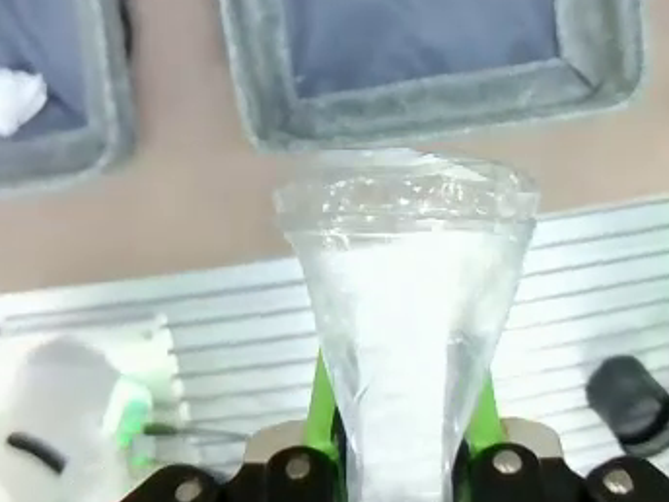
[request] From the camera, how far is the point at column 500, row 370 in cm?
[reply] About 77.1 cm
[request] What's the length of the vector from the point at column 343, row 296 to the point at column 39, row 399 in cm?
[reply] About 60.6 cm
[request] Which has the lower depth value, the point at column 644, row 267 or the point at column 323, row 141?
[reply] The point at column 323, row 141
